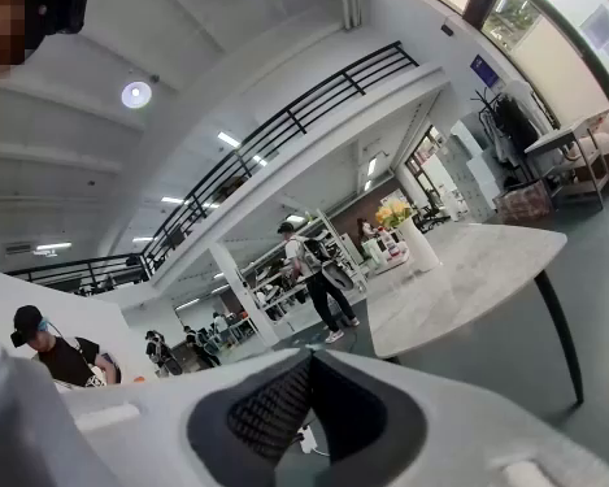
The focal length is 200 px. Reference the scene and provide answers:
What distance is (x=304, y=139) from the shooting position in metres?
3.280

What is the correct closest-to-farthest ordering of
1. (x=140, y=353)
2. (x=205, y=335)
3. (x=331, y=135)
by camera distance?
1. (x=331, y=135)
2. (x=140, y=353)
3. (x=205, y=335)

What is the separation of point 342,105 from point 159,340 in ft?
20.801

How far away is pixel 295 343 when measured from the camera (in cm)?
337.7

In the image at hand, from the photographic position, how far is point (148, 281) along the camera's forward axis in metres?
4.757

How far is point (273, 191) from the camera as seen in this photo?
3.594 meters

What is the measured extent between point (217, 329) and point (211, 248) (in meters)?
3.419

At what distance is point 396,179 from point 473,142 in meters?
3.798

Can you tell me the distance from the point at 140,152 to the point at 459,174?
7674 mm

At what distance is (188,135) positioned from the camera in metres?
4.189

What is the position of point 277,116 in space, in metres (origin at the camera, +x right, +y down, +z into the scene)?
(-0.556, -2.594, 3.615)

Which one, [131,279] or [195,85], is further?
[131,279]

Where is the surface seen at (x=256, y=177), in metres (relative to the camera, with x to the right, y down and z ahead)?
(-0.899, -1.247, 3.550)

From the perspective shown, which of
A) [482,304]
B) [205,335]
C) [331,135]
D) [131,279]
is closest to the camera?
[482,304]

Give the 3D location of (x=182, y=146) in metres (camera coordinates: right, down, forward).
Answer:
(-3.122, -2.524, 4.323)

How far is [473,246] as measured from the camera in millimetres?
692

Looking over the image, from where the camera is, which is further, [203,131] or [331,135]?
[203,131]

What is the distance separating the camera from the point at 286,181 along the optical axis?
3509 millimetres

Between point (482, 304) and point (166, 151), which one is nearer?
point (482, 304)

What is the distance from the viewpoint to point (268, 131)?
373.3cm

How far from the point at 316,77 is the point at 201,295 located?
695.5 centimetres

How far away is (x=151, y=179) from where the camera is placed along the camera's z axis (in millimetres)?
4566

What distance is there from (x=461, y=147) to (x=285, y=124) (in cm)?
357.8
